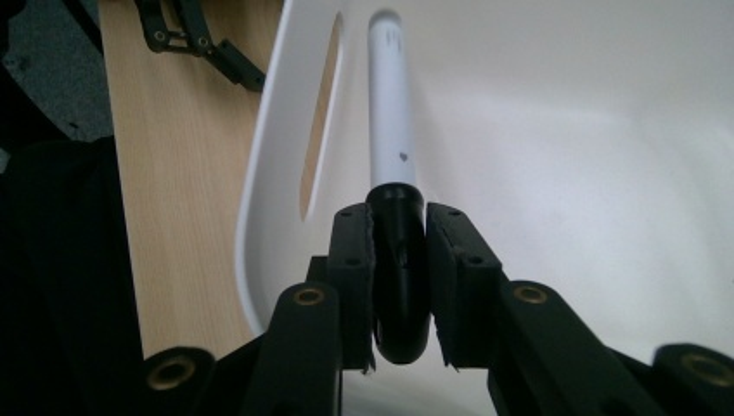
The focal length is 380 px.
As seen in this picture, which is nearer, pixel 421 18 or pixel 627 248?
pixel 421 18

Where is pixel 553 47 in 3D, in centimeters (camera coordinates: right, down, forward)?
(10.4, -8.9, 20.8)

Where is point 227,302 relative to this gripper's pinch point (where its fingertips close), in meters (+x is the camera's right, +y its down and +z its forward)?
(-0.090, 0.049, 0.107)

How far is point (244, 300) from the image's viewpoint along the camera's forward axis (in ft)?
0.211

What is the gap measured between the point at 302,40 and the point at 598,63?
189mm

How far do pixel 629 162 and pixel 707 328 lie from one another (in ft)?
0.337

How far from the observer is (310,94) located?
117 millimetres

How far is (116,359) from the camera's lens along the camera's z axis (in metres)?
0.262

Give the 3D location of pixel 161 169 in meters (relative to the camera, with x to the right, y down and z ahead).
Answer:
(-0.132, -0.025, 0.242)

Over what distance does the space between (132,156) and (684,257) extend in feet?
1.140

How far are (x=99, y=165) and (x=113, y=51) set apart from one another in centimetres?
9.9

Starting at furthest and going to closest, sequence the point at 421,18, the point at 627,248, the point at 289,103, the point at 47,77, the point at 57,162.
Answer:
the point at 47,77 → the point at 57,162 → the point at 627,248 → the point at 421,18 → the point at 289,103

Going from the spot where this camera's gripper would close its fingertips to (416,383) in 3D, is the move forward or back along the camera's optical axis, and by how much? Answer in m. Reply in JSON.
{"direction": "forward", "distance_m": 0.092}

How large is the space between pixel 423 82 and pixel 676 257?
0.184 meters

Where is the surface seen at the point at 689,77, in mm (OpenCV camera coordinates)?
(184, -74, 213)

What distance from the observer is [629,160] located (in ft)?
0.768

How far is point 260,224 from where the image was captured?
0.088 metres

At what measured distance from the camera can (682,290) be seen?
0.215 meters

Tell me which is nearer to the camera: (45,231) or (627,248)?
(627,248)

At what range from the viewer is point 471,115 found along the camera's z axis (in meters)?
0.243

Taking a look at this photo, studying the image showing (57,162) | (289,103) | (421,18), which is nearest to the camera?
(289,103)

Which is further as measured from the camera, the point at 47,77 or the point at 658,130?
the point at 47,77

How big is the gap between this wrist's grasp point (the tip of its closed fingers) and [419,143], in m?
0.138

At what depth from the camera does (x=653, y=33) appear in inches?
7.48

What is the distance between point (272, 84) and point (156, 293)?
0.611ft

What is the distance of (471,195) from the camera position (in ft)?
0.759

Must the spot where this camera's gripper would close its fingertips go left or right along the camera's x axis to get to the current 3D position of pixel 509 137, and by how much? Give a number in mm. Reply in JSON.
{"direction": "right", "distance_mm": 83}
